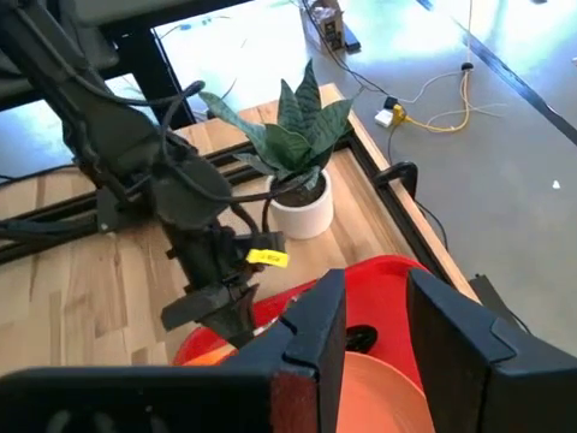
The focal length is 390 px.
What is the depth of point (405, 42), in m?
2.389
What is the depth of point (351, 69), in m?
2.258
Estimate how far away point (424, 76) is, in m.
2.194
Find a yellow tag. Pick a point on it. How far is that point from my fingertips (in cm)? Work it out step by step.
Where the fingertips would meet: at (380, 282), depth ≈ 10.9 cm
Yellow tag: at (266, 256), depth ≈ 42.0 cm
Forward = object depth - fingertip depth = 42.0 - 10.9 = 31.1 cm
Right of the fingertips ≈ -9.3 cm
Down from the fingertips ≈ 2.5 cm
Straight-line distance = sqrt(forward^2 + right^2 + down^2) = sqrt(31.1^2 + (-9.3)^2 + 2.5^2) = 32.6 cm
